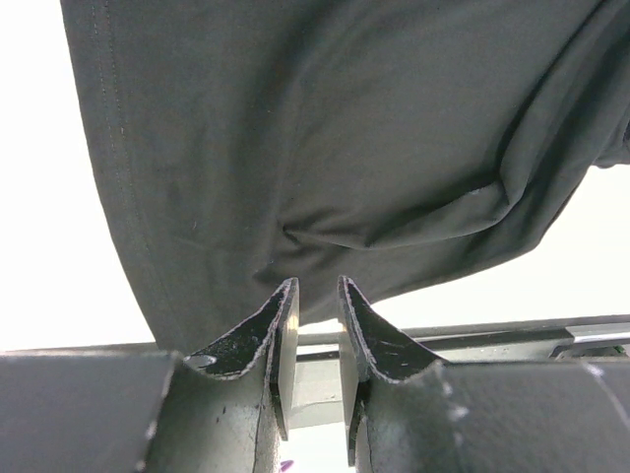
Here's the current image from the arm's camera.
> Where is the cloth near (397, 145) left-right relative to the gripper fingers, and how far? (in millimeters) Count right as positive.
58
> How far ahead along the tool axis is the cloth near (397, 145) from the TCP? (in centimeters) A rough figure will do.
15
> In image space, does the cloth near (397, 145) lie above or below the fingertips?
above
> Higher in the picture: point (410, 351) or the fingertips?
the fingertips
